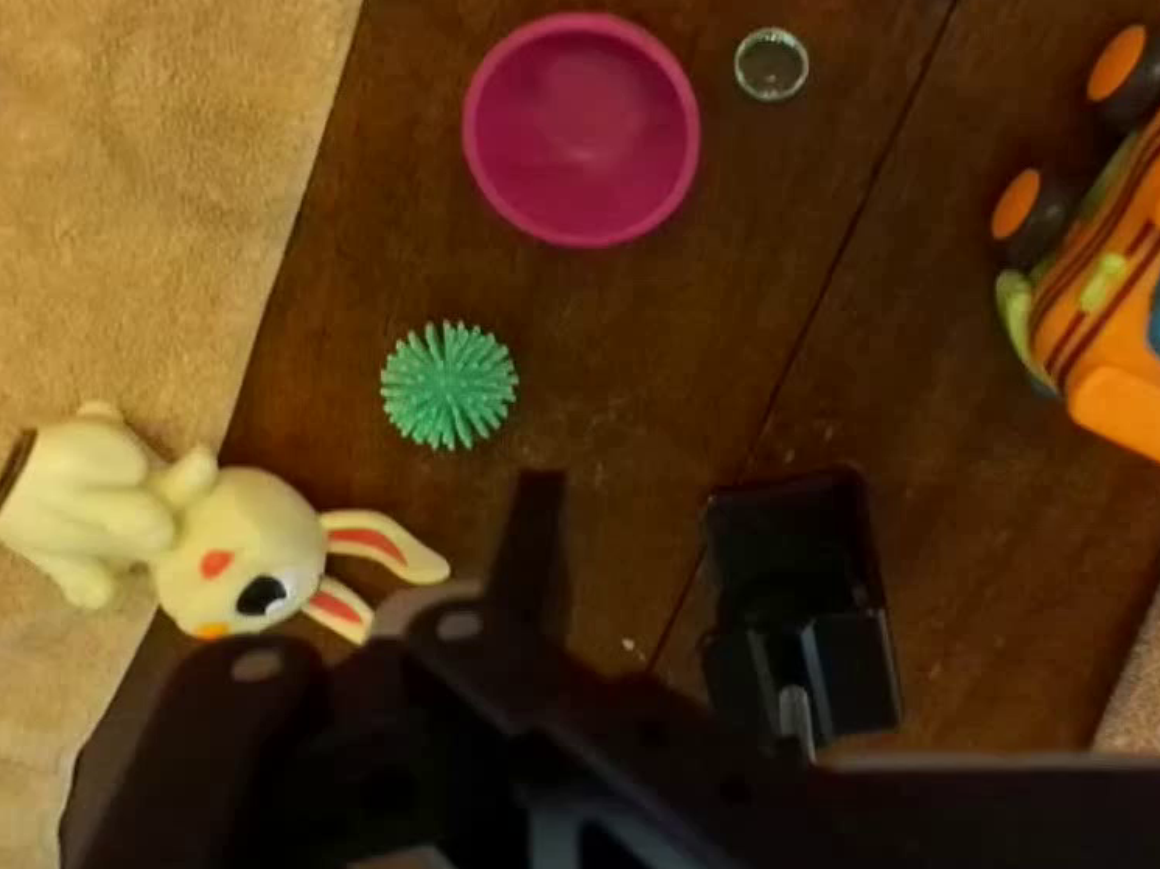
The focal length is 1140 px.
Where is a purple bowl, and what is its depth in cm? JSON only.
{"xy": [580, 131], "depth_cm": 30.9}
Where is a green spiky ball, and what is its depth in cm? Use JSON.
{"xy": [448, 387], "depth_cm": 33.3}
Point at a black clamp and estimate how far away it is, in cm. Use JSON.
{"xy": [796, 614], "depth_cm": 32.4}
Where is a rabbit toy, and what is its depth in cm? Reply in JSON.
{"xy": [238, 541], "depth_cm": 34.7}
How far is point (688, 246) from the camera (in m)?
0.336
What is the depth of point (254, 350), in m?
0.359
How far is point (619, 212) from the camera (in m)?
0.301
